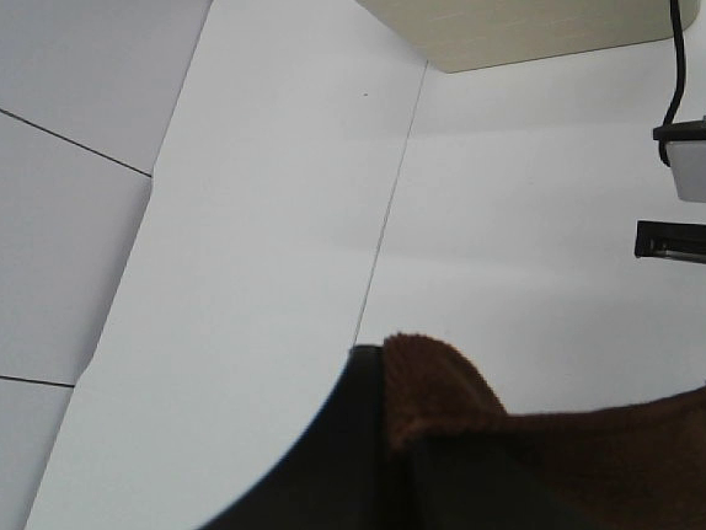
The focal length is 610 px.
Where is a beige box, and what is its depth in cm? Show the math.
Location: (523, 11)
Opposite edges: (375, 16), (669, 16)
Span in the image = 669 - 375 = 294 px
True span ~ 29.7 cm
Depth = focal length * true span / span in the image = 610 * 29.7 / 294 = 61.6 cm
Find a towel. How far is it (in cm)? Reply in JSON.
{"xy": [449, 385], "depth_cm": 9.8}
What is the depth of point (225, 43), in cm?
113.7
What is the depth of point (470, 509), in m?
0.066
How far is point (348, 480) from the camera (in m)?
0.072
